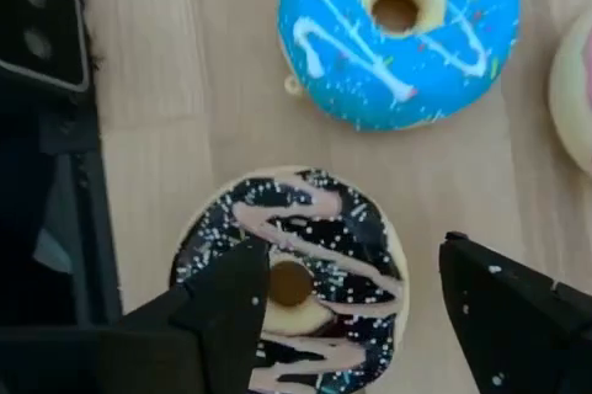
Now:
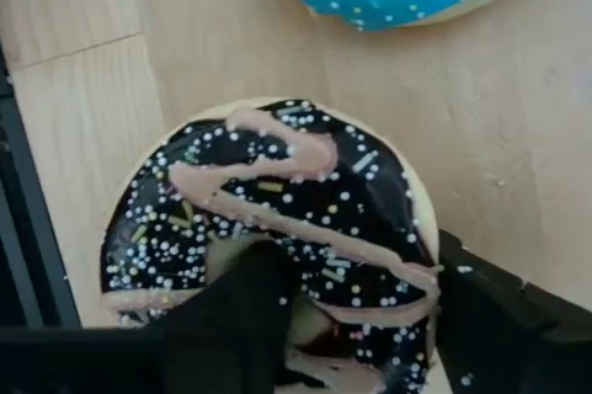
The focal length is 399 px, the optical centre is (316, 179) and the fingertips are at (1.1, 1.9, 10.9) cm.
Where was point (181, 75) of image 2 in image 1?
[229, 145]
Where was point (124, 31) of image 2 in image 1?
[192, 113]
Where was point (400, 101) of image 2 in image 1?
[378, 173]
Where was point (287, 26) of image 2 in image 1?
[306, 121]
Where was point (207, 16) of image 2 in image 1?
[252, 109]
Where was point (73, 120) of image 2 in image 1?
[143, 168]
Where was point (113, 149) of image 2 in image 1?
[172, 190]
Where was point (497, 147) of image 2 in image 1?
[440, 207]
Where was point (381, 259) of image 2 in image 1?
[367, 272]
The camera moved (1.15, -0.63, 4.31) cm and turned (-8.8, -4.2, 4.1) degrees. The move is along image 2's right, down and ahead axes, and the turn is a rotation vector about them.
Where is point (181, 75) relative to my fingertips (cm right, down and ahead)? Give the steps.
Match in image 1: (229, 145)
Lens distortion: small
With the camera's turn undone = (229, 145) rotated by (8.8, 4.2, -4.1) degrees = (253, 88)
Parallax in x = 253 - 181 = 72 px
Pixels from centre = 253 - 316 = -63 px
Depth = (focal length · move right - pixels from centre · move ahead) / parallax = (399 · 1.15 - (-63) · 4.31) / 72 = (458.85 - (-271.53)) / 72 = 730.38 / 72 = 10.1 cm
Right of the camera = (x - centre x) · depth / focal length = (181 - 316) · 10.1 / 399 = -3.4 cm
Down from the camera = (y - centre y) · depth / focal length = (75 - 179) · 10.1 / 399 = -2.6 cm
Offset = (right, down, depth) - fingertips = (-3.4, -2.6, 10.1) - (1.1, 1.9, 10.9) = (-4.5, -4.5, -0.8) cm
Between the fingers? no
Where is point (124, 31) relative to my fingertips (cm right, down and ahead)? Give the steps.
Match in image 1: (192, 113)
Lens distortion: small
With the camera's turn undone = (192, 113) rotated by (8.8, 4.2, -4.1) degrees = (213, 58)
Parallax in x = 213 - 124 = 89 px
Pixels from centre = 213 - 316 = -103 px
Depth = (focal length · move right - pixels from centre · move ahead) / parallax = (399 · 1.15 - (-103) · 4.31) / 89 = (458.85 - (-443.93)) / 89 = 902.78 / 89 = 10.1 cm
Right of the camera = (x - centre x) · depth / focal length = (124 - 316) · 10.1 / 399 = -4.9 cm
Down from the camera = (y - centre y) · depth / focal length = (31 - 179) · 10.1 / 399 = -3.7 cm
Offset = (right, down, depth) - fingertips = (-4.9, -3.7, 10.1) - (1.1, 1.9, 10.9) = (-6.0, -5.6, -0.8) cm
Between the fingers? no
